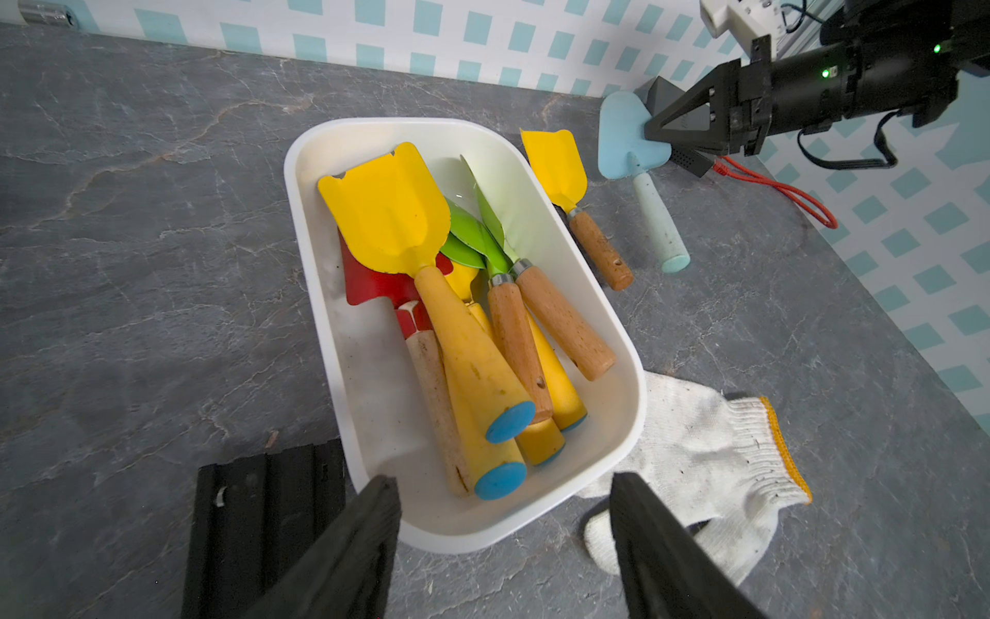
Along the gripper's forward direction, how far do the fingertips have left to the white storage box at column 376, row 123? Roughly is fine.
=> About 20 centimeters, forward only.
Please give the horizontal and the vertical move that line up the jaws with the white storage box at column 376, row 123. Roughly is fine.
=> 8 centimeters left and 8 centimeters up, roughly.
